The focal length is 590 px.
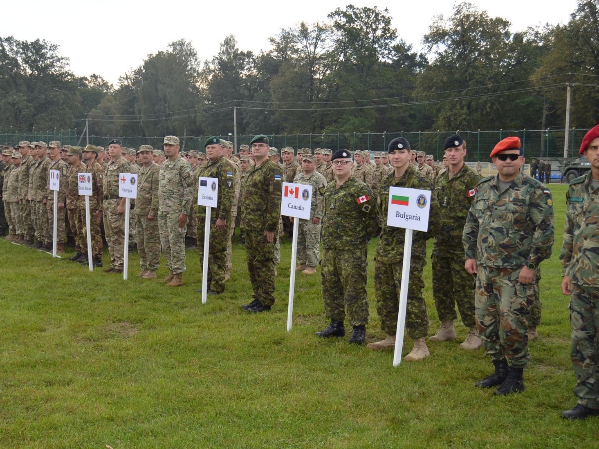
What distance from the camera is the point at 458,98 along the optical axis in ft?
174

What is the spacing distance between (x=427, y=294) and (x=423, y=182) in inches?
136

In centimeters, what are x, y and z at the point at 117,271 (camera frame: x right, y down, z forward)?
(-321, 83, 1031)

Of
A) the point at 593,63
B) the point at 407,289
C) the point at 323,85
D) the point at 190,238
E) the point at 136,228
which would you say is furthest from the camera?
the point at 323,85

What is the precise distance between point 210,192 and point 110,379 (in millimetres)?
3442

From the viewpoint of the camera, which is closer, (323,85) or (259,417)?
(259,417)

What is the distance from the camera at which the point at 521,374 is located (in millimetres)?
5161

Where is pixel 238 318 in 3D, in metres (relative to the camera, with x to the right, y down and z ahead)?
(-0.77, 1.19, 7.46)

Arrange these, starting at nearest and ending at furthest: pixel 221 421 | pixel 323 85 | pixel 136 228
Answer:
pixel 221 421, pixel 136 228, pixel 323 85

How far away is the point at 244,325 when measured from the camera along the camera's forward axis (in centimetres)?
716

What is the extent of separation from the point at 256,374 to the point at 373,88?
58.7m

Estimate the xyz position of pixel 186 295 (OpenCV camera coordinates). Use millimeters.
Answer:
(-1666, 1052, 8638)

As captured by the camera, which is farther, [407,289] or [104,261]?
[104,261]

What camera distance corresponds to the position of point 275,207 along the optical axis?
7728mm

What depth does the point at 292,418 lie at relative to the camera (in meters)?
4.56

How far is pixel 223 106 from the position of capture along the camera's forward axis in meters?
70.8

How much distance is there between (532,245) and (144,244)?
22.3 feet

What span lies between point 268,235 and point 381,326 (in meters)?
2.13

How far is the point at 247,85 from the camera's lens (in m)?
73.6

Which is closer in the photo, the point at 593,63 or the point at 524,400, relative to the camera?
the point at 524,400

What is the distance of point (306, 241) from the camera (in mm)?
10959

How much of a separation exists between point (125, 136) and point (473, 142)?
43823 mm

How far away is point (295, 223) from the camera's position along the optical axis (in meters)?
6.83
